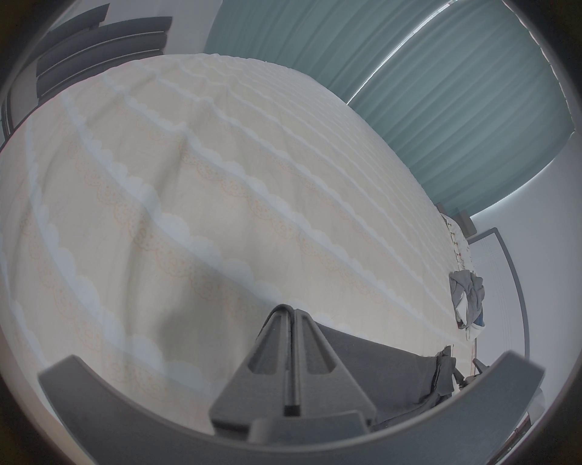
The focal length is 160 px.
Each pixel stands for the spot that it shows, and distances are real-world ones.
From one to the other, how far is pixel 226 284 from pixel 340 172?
0.245 m

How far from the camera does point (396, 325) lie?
0.567ft

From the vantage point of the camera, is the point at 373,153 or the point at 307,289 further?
the point at 373,153

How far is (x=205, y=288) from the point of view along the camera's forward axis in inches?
3.66

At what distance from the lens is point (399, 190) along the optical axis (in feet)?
1.435

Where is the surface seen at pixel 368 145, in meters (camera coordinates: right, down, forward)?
(0.273, -0.307, 0.475)

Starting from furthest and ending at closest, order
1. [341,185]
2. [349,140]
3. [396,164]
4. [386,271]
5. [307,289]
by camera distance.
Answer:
[396,164] > [349,140] > [341,185] > [386,271] > [307,289]

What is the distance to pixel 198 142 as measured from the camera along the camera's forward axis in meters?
0.135

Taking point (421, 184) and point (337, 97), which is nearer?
point (337, 97)

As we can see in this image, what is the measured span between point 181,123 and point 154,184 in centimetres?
9.4

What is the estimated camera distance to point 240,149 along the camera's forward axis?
0.523ft

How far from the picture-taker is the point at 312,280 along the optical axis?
5.41 inches

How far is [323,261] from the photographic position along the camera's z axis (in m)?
0.153

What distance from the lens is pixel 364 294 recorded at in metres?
0.165

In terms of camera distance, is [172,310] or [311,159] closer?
[172,310]

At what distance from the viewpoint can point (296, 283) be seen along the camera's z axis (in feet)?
0.421

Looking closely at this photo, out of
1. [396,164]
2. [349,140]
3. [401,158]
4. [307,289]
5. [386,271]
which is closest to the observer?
[307,289]

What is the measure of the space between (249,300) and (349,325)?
0.104 metres

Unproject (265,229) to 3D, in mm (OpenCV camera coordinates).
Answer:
(-21, -3, 135)

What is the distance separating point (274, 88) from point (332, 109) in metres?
0.264

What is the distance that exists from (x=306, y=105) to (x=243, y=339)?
49.2cm

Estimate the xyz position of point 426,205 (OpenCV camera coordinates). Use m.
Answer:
(0.741, -0.146, 0.683)
